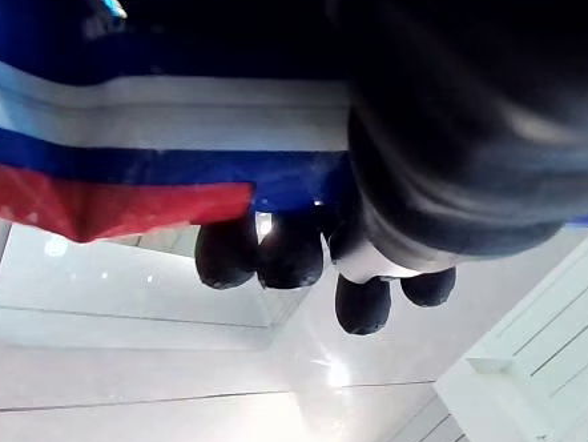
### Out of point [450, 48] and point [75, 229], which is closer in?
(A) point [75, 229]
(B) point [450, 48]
(B) point [450, 48]

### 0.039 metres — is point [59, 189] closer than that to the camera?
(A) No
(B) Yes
(A) No

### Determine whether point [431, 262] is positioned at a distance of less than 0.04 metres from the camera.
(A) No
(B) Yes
(A) No

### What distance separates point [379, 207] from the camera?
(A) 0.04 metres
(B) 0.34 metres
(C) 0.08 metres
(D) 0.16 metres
(C) 0.08 metres

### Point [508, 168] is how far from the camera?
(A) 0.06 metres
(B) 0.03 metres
(A) 0.06 metres

